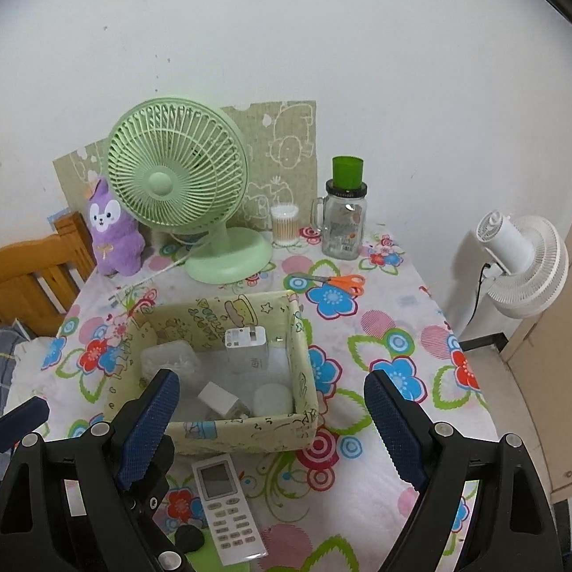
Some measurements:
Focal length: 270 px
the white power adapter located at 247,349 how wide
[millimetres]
46mm
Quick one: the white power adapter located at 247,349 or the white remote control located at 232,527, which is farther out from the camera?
The white power adapter
